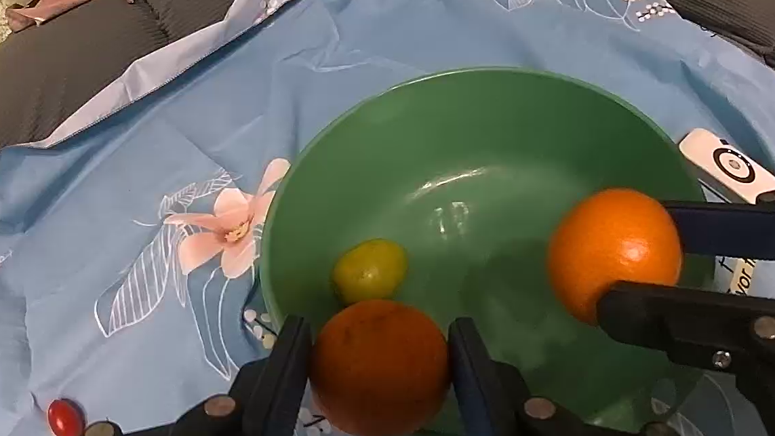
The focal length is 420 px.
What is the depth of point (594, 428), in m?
0.070
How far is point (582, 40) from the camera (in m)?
0.405
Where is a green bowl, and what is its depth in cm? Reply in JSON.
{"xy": [518, 106], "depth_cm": 23.8}
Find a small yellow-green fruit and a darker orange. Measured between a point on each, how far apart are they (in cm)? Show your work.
Small yellow-green fruit: pixel (369, 270), depth ~ 22.2 cm
Darker orange: pixel (380, 369), depth ~ 10.0 cm
Gap across the image ~ 1.3 cm
Depth gap = 22.2 - 10.0 = 12.2 cm
Distance = sqrt(gap across the image**2 + depth gap**2) = sqrt(1.3**2 + 12.2**2) = 12.3 cm
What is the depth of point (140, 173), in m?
0.371
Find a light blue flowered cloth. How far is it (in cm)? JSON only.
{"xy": [111, 188], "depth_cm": 36.9}
